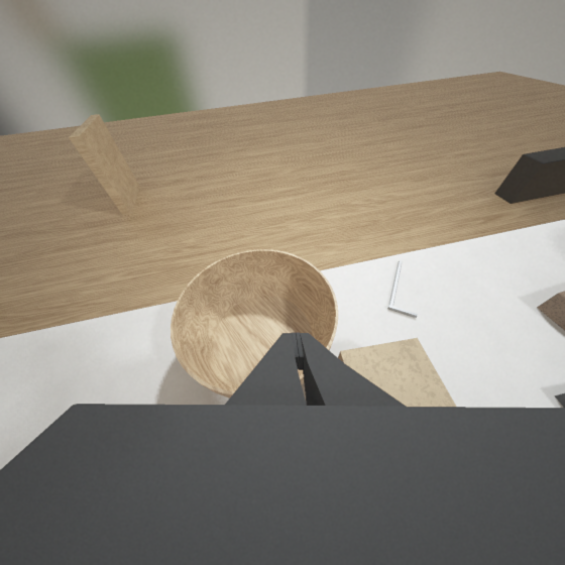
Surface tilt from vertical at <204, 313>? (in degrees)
21

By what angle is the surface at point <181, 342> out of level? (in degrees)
86

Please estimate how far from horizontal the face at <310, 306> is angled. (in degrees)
62

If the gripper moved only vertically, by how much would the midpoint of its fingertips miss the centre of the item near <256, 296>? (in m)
0.07

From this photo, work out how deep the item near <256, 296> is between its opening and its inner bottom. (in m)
0.06

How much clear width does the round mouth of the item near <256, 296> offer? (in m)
0.14

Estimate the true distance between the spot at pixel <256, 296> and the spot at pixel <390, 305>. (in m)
0.16

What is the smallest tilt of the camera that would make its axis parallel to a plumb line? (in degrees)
39

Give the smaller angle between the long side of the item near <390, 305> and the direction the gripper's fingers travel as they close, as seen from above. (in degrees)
65

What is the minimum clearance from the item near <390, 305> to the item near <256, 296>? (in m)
0.08

